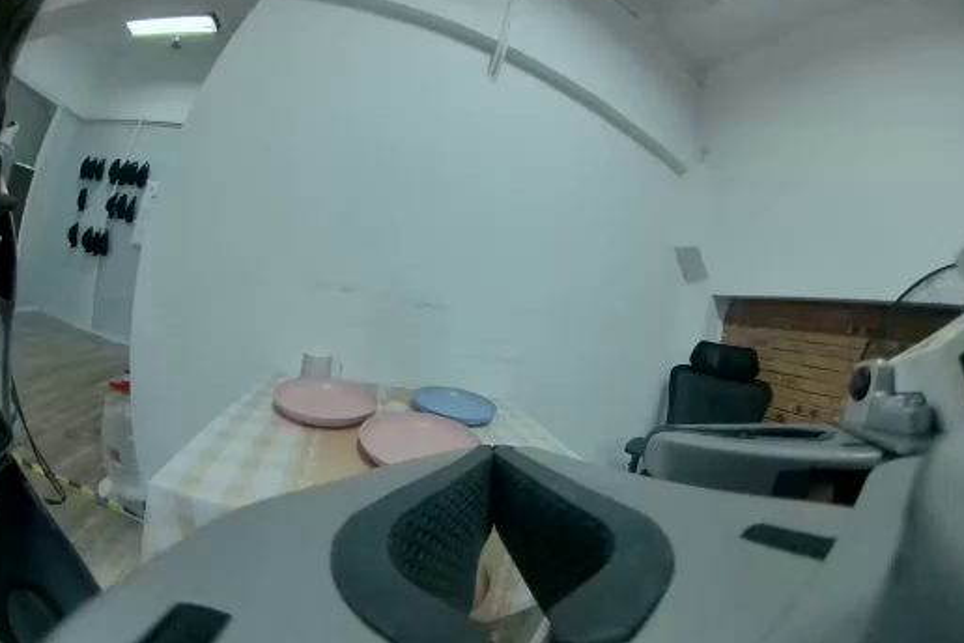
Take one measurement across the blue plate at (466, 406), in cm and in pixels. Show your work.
Actual size ~ 24.6 cm
Opposite edges: (416, 392), (495, 416)
Apparent size = sqrt((495 - 416)**2 + (416 - 392)**2) = 83 px
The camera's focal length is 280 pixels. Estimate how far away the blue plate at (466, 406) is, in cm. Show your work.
Distance = focal length * actual size / apparent size = 280 * 24.6 / 83 = 83.0 cm
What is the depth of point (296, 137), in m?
0.720
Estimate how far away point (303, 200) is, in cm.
75.3
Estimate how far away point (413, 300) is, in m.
0.905
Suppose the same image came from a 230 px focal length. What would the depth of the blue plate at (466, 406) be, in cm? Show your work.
Distance = focal length * actual size / apparent size = 230 * 24.6 / 83 = 68.2 cm
